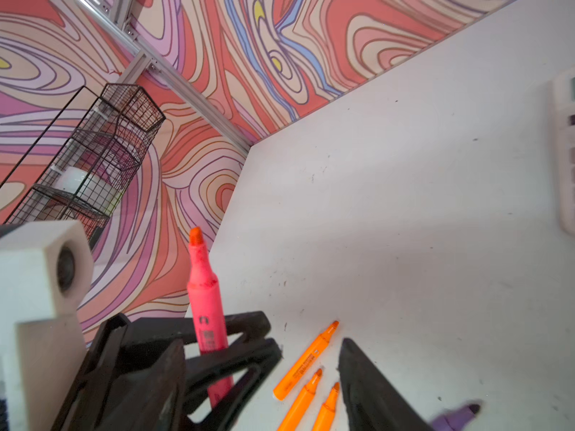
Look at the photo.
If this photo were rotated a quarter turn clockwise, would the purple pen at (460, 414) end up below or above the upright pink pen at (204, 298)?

below

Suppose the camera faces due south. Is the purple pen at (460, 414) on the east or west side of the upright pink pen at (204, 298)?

west

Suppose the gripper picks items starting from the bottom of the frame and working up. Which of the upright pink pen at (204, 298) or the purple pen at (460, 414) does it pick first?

the purple pen

